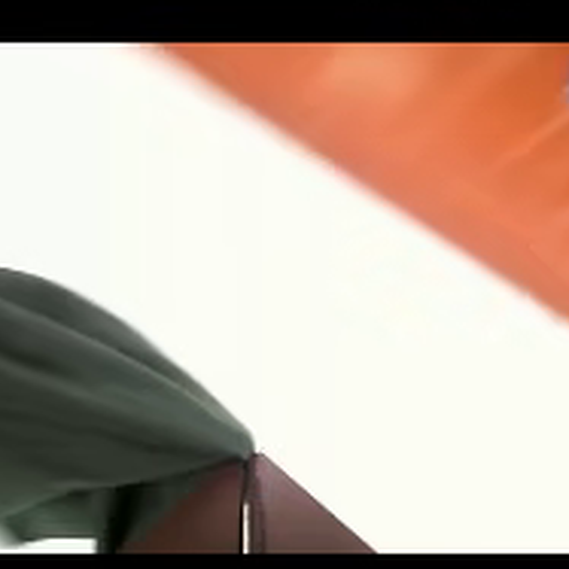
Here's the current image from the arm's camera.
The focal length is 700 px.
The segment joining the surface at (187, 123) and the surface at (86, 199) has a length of 0.116 m.
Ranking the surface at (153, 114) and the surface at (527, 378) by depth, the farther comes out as the surface at (527, 378).
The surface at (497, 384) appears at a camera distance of 0.685 m.
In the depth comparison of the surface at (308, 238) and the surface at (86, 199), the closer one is the surface at (86, 199).
